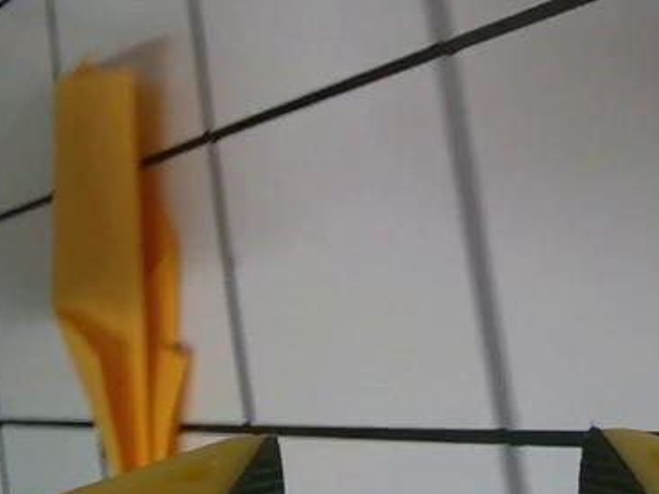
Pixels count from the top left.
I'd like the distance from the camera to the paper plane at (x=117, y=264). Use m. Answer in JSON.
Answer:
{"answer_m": 0.278}
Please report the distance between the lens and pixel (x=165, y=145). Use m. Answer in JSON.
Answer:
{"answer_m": 0.268}
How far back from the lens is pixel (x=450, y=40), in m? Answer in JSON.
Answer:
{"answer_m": 0.178}
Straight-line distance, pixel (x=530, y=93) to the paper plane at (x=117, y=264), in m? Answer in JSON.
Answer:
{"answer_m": 0.176}
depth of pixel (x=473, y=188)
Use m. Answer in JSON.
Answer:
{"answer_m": 0.176}
